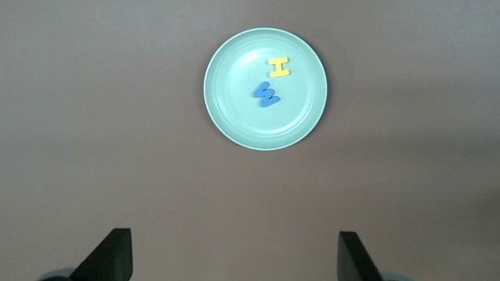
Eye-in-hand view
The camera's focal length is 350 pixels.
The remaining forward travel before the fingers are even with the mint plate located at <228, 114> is 17.1 in.
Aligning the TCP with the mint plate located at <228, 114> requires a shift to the left.
